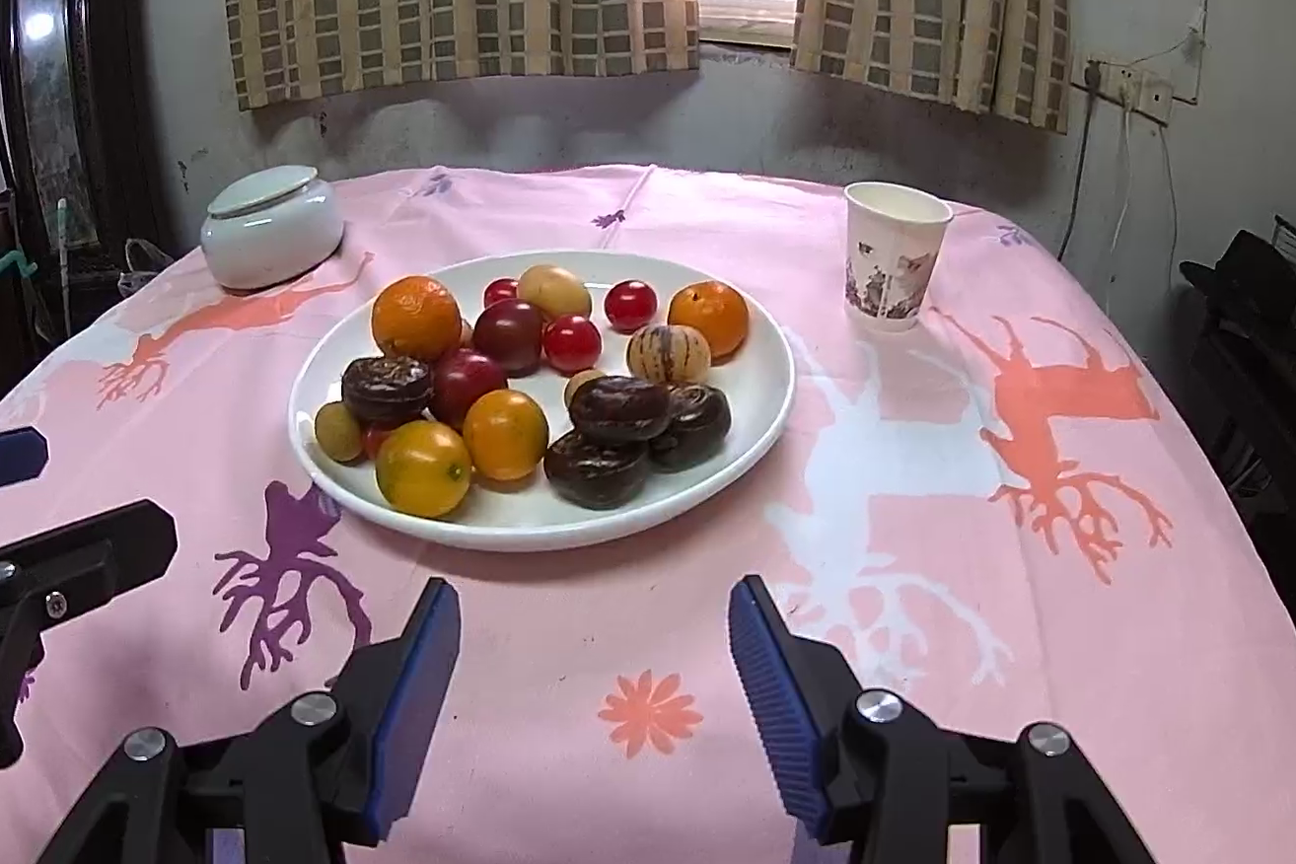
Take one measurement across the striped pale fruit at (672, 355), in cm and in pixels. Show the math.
Real size ≈ 4.1 cm
Opposite edges: (626, 355), (711, 355)
Size in pixels = 711 − 626 = 85 px
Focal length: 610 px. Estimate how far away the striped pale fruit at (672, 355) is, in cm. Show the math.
Distance = focal length × real size / size in pixels = 610 × 4.1 / 85 = 29.4 cm
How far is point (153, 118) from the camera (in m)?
1.067
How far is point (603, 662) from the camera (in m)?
0.205
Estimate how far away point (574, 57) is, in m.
0.833
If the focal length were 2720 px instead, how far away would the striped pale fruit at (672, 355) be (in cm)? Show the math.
Distance = focal length × real size / size in pixels = 2720 × 4.1 / 85 = 131.2 cm
